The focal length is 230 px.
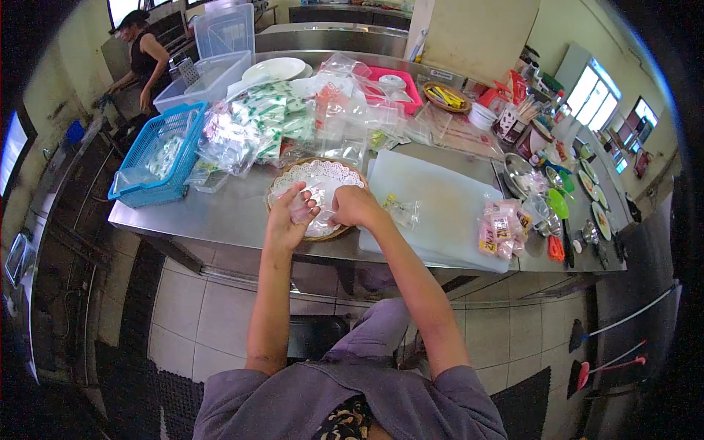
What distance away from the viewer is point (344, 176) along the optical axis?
0.479m

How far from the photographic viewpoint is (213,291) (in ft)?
3.739

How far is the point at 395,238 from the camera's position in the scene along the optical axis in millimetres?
327

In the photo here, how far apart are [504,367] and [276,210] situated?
164.1 cm

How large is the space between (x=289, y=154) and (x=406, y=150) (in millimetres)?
309

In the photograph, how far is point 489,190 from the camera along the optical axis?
47.0 centimetres

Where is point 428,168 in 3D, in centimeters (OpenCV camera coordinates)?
(19.4, -13.6, 48.2)

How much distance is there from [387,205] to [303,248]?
184 mm

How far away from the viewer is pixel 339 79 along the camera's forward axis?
23.04 inches

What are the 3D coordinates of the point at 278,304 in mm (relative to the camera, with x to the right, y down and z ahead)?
(-104, 123, 337)

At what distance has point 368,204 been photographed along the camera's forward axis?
34.8cm

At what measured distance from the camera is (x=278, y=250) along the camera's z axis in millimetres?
335

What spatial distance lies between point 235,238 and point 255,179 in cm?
18.2

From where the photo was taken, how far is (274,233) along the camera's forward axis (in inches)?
13.05

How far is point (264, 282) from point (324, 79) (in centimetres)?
58.4

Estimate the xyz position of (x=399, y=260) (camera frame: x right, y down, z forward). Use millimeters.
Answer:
(82, 49, 323)

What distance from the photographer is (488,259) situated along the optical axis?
396 millimetres
